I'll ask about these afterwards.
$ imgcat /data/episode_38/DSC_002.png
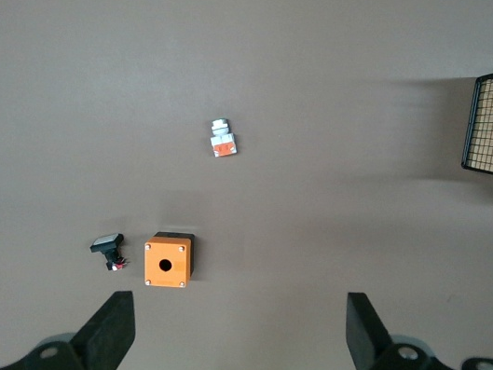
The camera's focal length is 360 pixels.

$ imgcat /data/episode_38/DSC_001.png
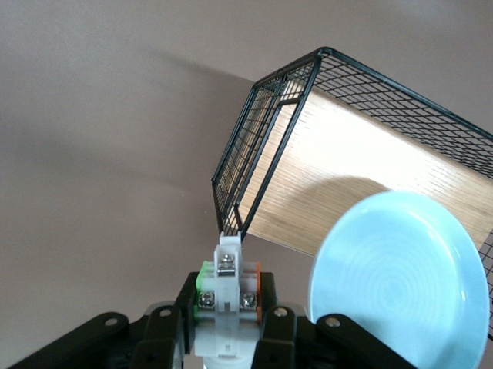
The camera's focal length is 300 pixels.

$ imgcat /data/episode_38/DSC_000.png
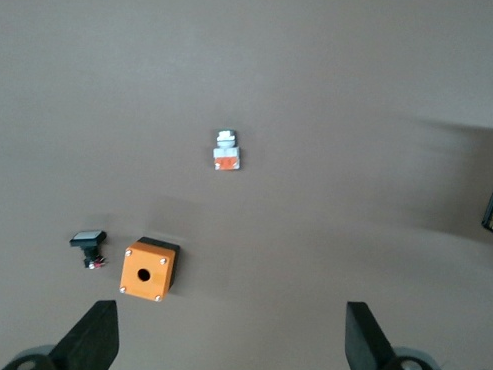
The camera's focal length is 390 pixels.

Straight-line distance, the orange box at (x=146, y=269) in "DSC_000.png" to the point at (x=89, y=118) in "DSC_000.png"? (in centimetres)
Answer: 27.1 cm
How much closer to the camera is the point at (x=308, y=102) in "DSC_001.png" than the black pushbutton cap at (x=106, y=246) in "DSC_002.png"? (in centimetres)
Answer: 39.0 cm
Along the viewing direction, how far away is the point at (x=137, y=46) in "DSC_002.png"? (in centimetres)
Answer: 62.7 cm
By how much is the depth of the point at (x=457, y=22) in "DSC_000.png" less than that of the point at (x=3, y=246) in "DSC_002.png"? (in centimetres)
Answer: 14.4 cm
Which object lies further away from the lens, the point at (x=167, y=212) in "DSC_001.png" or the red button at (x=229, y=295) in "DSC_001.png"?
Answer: The point at (x=167, y=212) in "DSC_001.png"
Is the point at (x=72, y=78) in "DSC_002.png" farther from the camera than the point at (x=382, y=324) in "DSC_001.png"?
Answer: Yes
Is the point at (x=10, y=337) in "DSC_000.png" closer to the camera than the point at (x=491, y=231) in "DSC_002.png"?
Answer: No
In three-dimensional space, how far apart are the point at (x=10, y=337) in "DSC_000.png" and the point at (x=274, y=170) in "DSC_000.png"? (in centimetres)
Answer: 59.4 cm
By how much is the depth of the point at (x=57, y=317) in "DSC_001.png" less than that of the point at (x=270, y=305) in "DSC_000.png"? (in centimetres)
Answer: 20.9 cm
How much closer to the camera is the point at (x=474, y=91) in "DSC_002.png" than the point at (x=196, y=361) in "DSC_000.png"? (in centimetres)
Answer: 11.6 cm
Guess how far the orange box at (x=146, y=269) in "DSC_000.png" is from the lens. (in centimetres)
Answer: 62.2 cm
